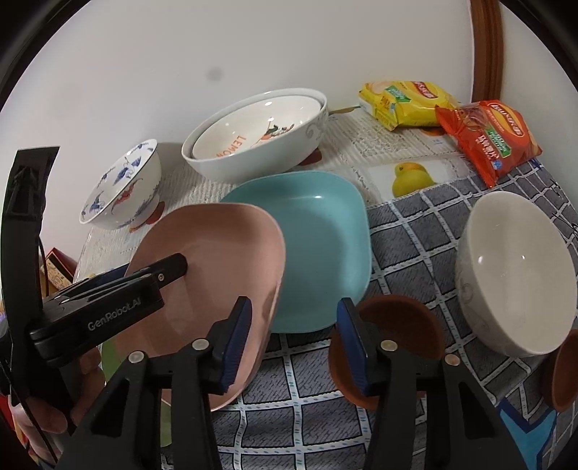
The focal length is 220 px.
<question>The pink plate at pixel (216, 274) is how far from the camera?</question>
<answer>approx. 158mm</answer>
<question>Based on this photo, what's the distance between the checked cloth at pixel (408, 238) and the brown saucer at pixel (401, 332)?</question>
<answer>approx. 86mm</answer>
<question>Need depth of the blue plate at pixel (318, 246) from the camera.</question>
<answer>approx. 192mm</answer>
